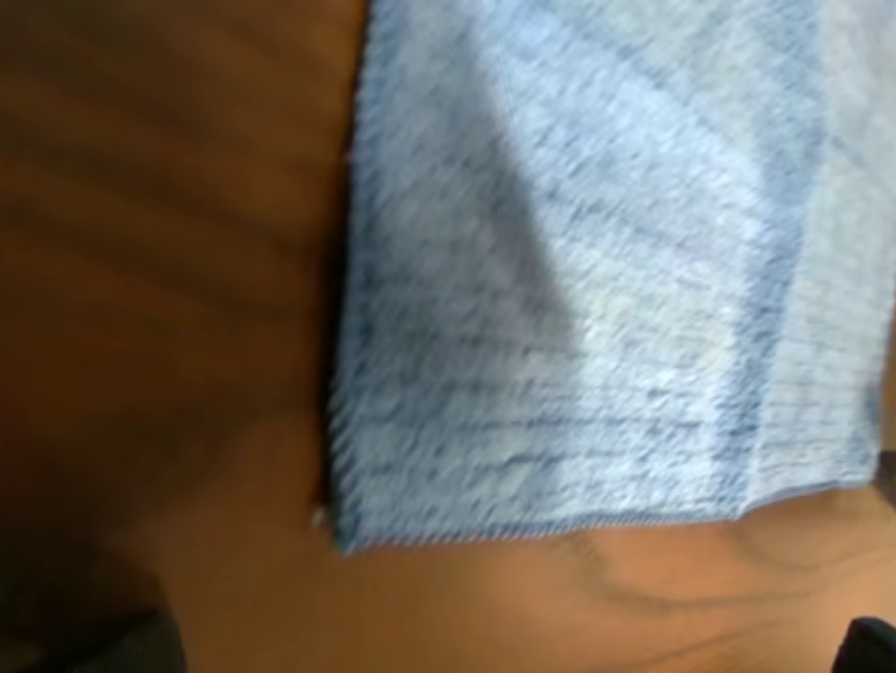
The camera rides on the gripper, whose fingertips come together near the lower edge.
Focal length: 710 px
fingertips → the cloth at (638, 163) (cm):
11.1
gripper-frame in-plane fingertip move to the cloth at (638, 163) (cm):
3.1 right, then 4.9 up
